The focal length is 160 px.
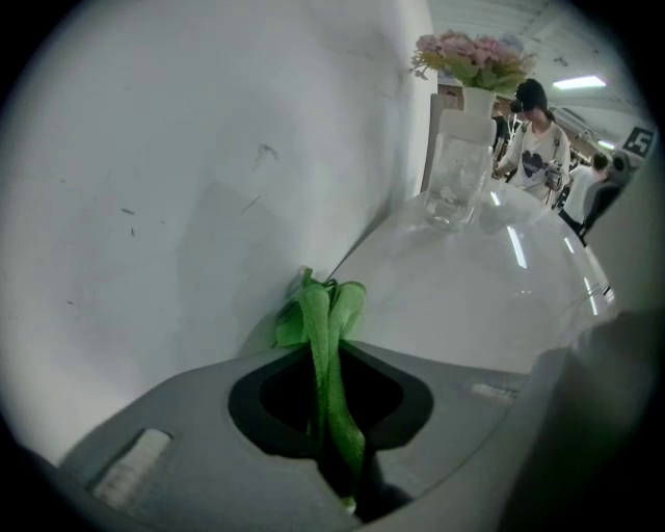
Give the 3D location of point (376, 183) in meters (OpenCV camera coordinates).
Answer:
(0.062, -0.105, 0.185)

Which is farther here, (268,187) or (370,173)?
(370,173)

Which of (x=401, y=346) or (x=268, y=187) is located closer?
(x=268, y=187)

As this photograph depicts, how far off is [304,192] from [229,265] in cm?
6.3

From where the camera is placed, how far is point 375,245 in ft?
0.597

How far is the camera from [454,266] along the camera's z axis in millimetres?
148

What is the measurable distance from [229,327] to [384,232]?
0.193m

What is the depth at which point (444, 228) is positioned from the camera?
18.8cm

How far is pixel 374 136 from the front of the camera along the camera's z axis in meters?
0.144

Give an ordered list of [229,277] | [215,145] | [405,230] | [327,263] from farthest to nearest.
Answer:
[405,230], [327,263], [229,277], [215,145]

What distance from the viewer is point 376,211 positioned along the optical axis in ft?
0.698

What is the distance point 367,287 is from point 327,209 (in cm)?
8.0

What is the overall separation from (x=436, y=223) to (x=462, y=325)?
14.2 cm

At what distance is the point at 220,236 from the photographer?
6.1cm

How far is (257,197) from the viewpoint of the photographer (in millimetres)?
70

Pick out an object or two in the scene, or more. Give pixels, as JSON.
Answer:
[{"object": "green cloth", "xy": [330, 347]}]

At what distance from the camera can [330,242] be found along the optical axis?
0.142m

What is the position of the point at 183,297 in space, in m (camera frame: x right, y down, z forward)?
(-0.063, 0.015, 0.053)
